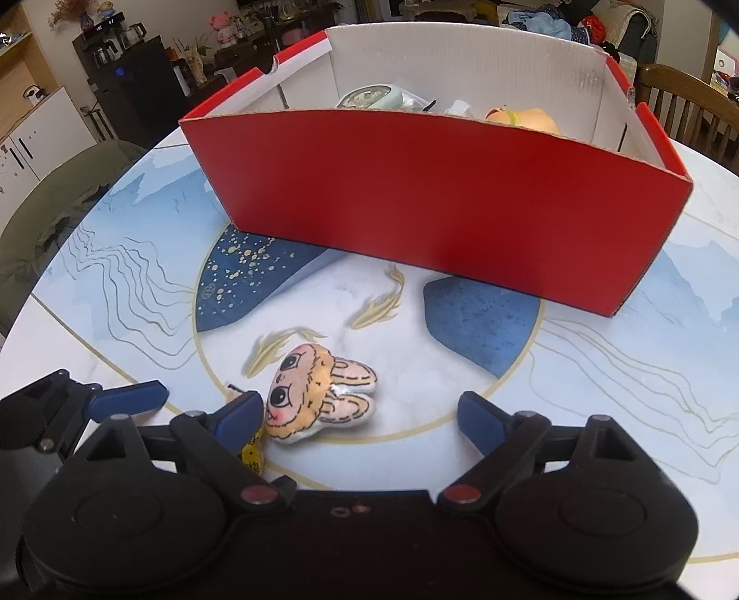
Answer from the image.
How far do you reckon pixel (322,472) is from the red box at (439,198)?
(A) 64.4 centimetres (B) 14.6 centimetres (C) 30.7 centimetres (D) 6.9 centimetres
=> B
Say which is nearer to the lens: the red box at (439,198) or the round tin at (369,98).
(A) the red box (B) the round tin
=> A
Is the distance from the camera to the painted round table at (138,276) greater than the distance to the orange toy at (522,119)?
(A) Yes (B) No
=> A
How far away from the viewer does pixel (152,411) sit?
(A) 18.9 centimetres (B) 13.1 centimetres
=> A
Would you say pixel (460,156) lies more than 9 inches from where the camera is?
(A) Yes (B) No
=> B
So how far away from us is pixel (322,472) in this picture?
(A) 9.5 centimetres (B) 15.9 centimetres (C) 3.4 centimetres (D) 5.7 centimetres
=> B
